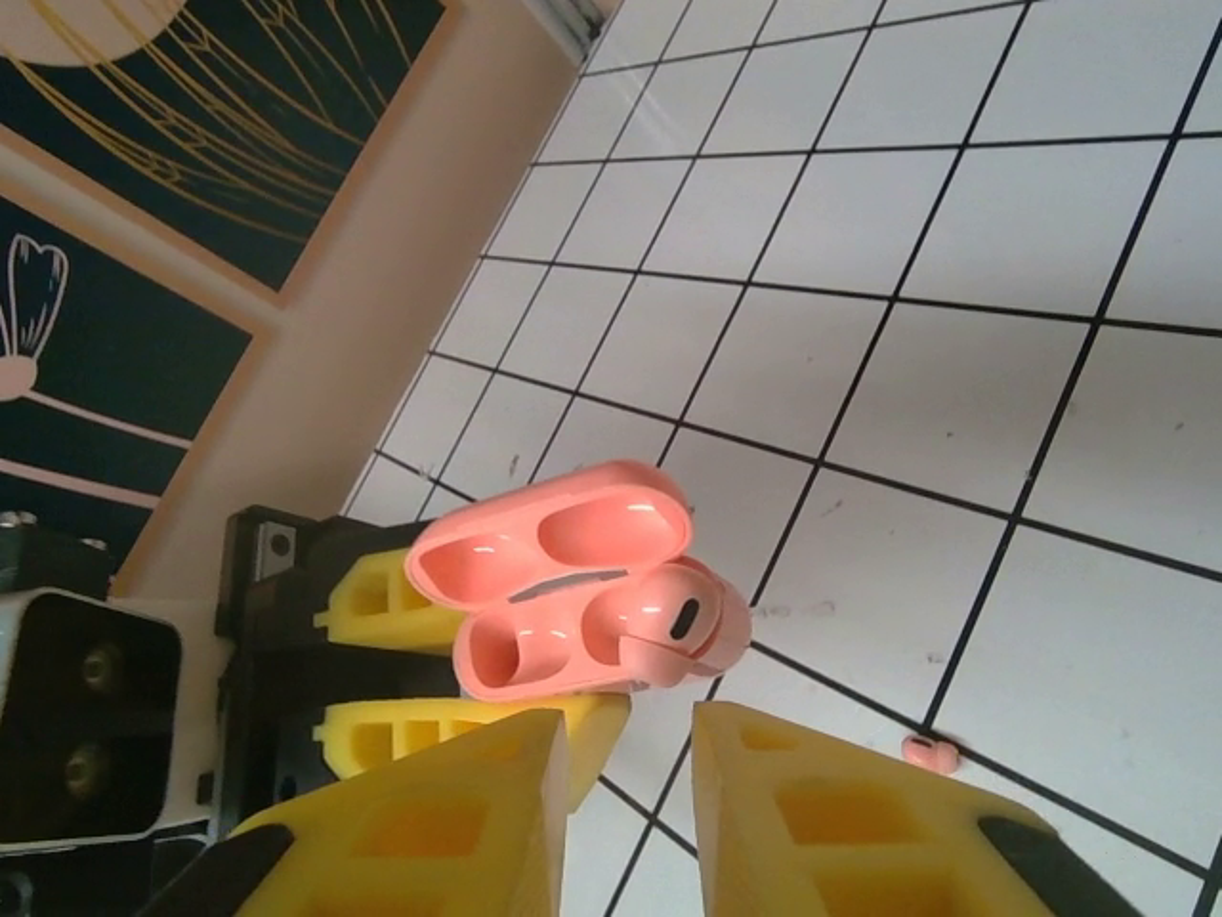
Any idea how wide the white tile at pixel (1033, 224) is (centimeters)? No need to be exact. 9 centimeters
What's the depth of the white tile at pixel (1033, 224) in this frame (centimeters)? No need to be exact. 38 centimeters
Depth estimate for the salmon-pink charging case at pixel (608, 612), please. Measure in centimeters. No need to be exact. 12 centimeters
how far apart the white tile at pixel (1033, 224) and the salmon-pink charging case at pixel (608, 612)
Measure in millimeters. 367 millimeters
